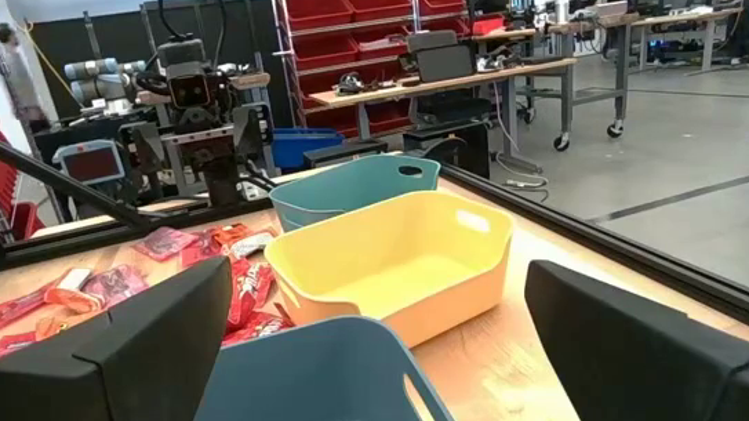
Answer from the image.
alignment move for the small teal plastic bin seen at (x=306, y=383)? 2.7cm to the left and 11.1cm down
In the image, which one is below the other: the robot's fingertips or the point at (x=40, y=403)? the point at (x=40, y=403)
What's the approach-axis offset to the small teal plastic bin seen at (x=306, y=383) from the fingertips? 8.0cm
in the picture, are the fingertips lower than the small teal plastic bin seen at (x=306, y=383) no
